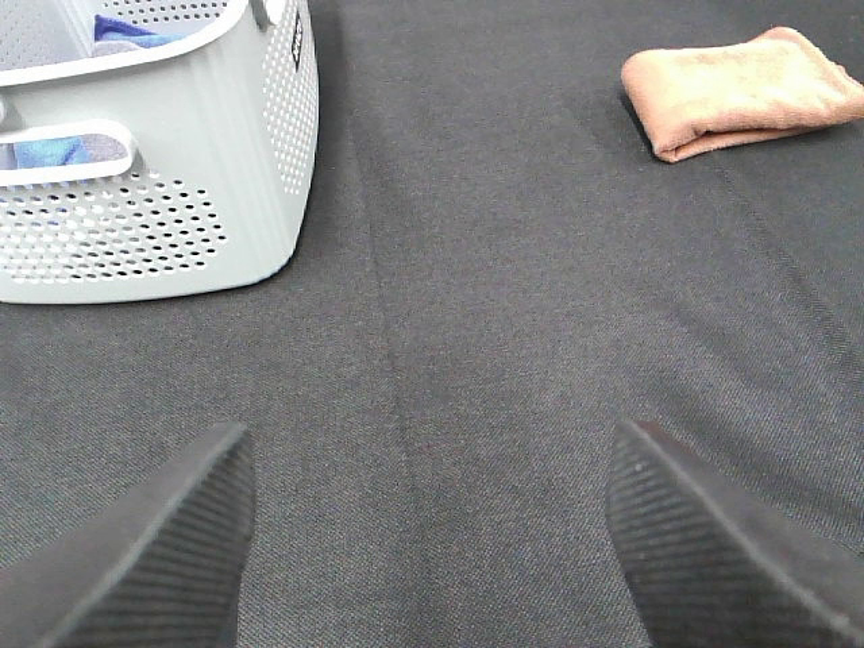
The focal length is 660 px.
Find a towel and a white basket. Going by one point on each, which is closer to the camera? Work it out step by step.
Towel: at (704, 100), depth: about 52.5 cm
White basket: at (211, 111), depth: about 35.0 cm
Comparison: 35.0 < 52.5
Answer: white basket
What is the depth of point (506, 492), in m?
0.363
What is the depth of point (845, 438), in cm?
37.5
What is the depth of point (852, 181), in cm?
50.8
